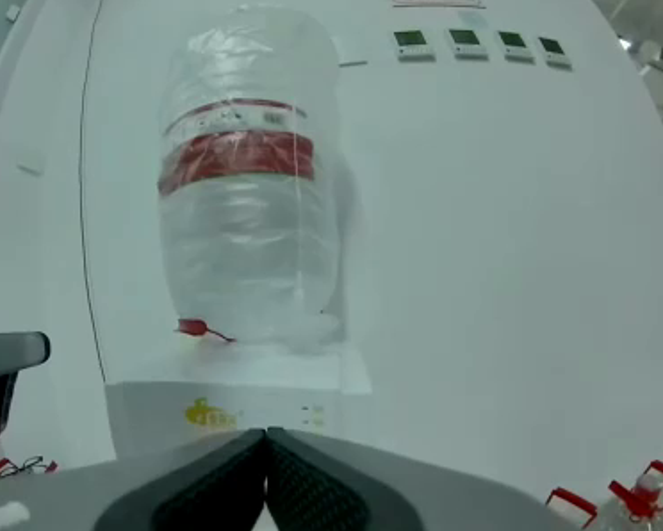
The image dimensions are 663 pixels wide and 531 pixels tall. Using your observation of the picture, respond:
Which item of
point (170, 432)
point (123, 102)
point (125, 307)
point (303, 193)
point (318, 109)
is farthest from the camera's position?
point (123, 102)

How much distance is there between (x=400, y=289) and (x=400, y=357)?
12.9 centimetres

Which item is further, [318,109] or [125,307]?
[125,307]

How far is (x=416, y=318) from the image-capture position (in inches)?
20.18

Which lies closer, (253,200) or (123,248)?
(253,200)

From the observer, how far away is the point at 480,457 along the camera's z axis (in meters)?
0.482

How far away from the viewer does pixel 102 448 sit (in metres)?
0.477

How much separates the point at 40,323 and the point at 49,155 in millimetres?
587

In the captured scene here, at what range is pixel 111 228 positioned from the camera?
0.541m

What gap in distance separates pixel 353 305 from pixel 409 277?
0.117 metres

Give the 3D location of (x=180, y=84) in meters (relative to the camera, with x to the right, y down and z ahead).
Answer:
(-0.190, -0.256, 0.299)

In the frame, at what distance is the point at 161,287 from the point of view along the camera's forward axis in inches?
20.48

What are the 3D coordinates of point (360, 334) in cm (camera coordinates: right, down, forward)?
(5.9, 13.0, 51.4)

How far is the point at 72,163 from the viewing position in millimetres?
571

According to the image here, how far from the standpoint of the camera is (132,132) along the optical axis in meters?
0.567

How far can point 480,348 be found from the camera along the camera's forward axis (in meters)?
0.502

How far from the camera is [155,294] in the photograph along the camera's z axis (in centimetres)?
51.9

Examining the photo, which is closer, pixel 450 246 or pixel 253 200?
pixel 253 200

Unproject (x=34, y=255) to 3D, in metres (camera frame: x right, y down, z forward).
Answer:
(-0.913, -0.059, 0.531)

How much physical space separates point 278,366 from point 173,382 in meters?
0.110

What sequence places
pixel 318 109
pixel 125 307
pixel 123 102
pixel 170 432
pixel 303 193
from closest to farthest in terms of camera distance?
pixel 170 432
pixel 303 193
pixel 318 109
pixel 125 307
pixel 123 102

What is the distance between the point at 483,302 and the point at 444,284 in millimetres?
86

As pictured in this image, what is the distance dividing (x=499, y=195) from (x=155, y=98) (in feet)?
2.800
